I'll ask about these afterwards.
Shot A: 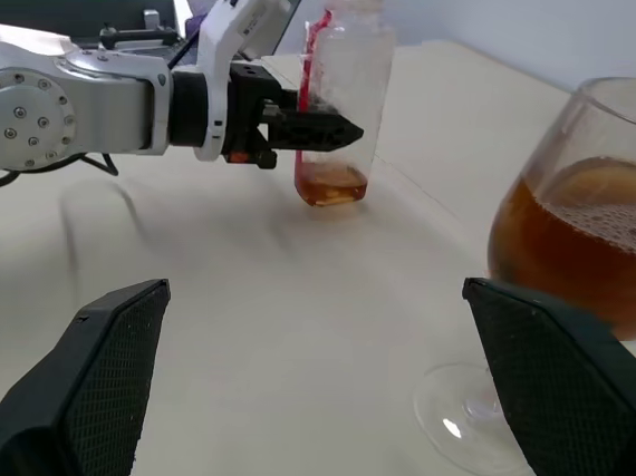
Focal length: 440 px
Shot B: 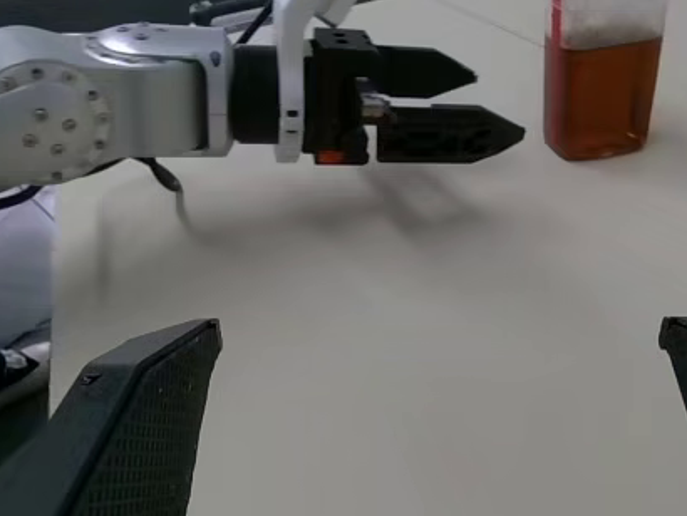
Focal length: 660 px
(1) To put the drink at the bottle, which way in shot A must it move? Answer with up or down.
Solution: Up.
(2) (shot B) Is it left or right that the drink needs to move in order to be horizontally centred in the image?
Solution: Left.
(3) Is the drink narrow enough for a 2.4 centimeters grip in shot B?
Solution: No.
